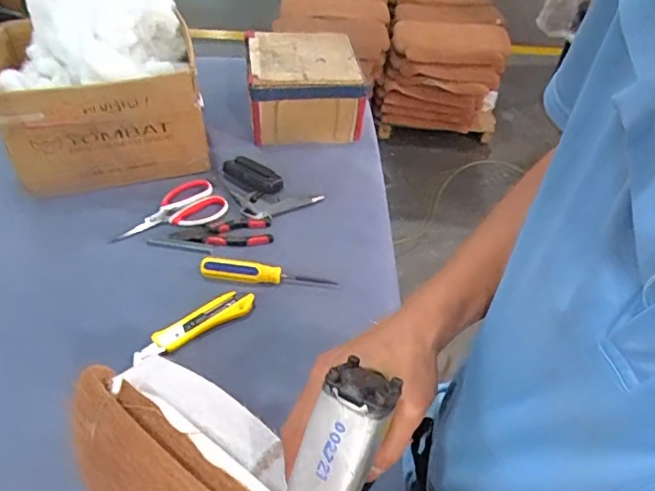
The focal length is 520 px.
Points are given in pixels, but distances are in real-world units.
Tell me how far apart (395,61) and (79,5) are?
4.481ft

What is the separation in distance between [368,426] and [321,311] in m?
0.443

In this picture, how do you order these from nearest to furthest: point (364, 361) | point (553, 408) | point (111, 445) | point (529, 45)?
point (553, 408) < point (364, 361) < point (111, 445) < point (529, 45)

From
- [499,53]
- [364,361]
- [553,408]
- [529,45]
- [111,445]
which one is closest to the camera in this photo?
[553,408]

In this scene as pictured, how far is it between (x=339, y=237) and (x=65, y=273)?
409 mm

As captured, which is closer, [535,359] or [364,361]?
[535,359]

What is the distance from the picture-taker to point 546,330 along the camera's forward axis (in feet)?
0.970

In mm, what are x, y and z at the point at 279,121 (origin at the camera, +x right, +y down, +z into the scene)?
(-87, -223, 934)

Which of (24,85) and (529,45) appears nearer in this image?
(24,85)

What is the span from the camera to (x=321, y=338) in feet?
2.354

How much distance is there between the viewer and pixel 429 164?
2066 mm

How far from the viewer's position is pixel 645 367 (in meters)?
0.222

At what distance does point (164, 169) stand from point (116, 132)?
103 mm

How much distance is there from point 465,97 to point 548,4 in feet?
1.565

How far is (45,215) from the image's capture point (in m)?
0.838

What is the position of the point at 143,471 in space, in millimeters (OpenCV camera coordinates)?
(-136, 168, 386)

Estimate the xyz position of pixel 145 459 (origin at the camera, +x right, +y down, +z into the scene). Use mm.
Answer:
(-136, 160, 389)

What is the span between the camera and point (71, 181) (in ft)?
2.767

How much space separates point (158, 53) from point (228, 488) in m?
0.755

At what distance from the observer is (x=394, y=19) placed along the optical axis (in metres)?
2.021

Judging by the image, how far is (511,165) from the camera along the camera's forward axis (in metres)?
2.142

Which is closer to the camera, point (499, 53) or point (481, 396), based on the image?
point (481, 396)

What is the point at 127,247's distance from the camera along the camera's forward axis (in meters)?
0.787
